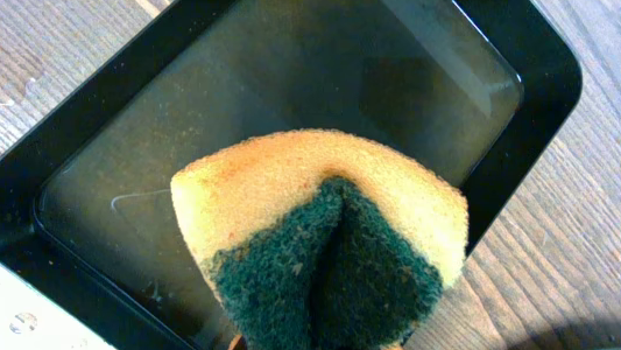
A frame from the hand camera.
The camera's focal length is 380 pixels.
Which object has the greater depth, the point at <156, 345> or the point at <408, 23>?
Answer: the point at <408, 23>
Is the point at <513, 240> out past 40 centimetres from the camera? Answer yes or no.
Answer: no
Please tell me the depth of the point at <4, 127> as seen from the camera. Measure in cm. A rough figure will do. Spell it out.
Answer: eighteen centimetres
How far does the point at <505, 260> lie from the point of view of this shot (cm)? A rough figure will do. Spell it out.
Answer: twenty-five centimetres
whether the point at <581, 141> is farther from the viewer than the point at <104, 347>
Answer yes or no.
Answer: yes
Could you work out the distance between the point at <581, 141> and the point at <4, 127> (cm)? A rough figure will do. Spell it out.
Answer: thirty-six centimetres
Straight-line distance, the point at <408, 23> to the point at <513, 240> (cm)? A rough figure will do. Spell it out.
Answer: sixteen centimetres
